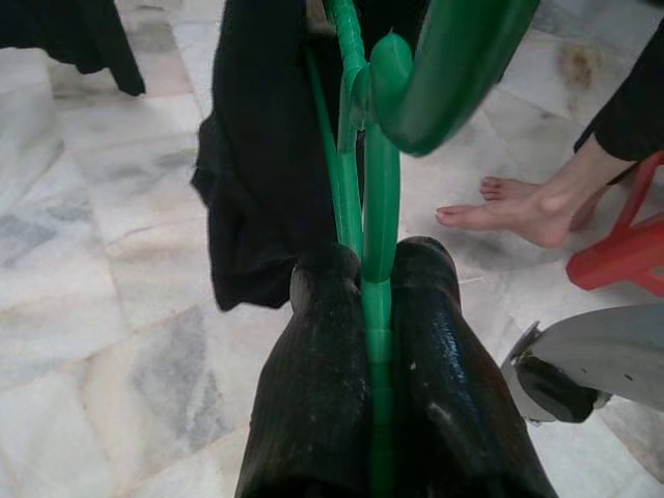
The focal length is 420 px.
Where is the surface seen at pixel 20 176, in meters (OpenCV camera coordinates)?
(-0.658, -0.157, 0.877)

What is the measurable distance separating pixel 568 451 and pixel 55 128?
123.2cm

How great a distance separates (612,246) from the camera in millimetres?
772

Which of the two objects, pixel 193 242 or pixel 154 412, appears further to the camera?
pixel 193 242

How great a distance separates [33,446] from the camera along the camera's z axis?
2.329 ft

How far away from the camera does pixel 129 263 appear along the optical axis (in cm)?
82.6

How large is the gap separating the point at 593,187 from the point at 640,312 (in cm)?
40.9

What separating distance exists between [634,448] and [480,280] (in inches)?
15.68

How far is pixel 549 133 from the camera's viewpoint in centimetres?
97.5

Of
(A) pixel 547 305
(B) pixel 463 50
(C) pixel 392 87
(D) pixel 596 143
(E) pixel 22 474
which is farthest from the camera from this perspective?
(A) pixel 547 305

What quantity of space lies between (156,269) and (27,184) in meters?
0.346

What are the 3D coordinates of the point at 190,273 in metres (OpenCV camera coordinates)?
(-0.278, 0.045, 0.826)

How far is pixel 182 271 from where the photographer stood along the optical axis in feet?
2.709

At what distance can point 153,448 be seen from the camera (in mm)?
719

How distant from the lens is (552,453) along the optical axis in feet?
2.431

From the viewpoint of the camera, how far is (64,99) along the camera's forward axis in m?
0.948

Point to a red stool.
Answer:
[623, 249]

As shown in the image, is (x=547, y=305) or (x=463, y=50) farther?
(x=547, y=305)
